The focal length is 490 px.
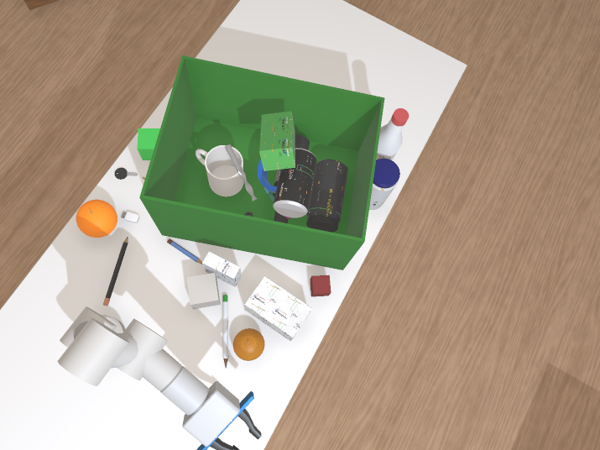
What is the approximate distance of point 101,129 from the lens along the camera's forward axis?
1963 mm

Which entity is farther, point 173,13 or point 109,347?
point 173,13

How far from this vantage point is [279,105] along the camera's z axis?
3.412ft

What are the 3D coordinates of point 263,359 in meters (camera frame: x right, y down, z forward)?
(-0.076, 0.275, 0.993)

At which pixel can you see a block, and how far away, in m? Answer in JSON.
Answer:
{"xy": [203, 290], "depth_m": 0.971}

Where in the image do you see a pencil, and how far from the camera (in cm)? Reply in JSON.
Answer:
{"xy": [184, 251], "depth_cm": 104.0}

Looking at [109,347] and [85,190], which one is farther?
[85,190]

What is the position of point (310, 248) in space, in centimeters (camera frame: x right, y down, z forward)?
(2.1, 4.7, 95.8)

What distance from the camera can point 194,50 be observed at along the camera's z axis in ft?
6.954

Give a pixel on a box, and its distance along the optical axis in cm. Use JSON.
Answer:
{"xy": [277, 308], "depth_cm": 95.6}

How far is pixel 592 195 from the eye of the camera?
207.4 cm

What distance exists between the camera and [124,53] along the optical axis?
2.084 meters

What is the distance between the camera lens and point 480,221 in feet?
6.521

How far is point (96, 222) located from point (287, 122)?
1.422 ft

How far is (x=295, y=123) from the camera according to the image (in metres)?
1.098

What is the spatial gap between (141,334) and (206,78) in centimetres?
53.1

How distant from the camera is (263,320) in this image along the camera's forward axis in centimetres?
97.7

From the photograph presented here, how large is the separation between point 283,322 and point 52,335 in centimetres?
46.2

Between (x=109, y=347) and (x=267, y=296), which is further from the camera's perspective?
(x=267, y=296)

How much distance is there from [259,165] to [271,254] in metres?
0.191
